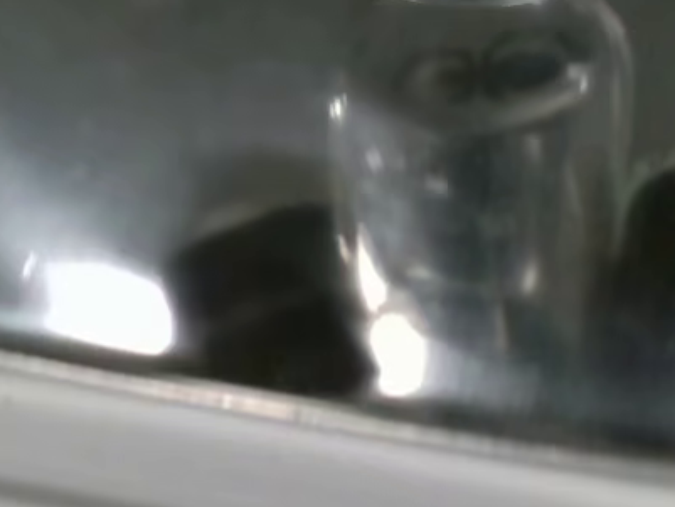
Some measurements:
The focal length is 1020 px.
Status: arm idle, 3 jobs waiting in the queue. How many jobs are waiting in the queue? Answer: 3 jobs
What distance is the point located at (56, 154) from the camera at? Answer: Its depth is about 144 millimeters.
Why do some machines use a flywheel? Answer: A flywheel stores rotational energy and helps keep the machine's speed steady.
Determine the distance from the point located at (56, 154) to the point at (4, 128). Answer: It's about 10 millimeters.
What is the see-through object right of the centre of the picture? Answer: a clear, glass-like container
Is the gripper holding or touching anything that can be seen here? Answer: No gripper can be made out in the photo, so nothing can be seen being held or touched.
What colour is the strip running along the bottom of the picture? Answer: light grey
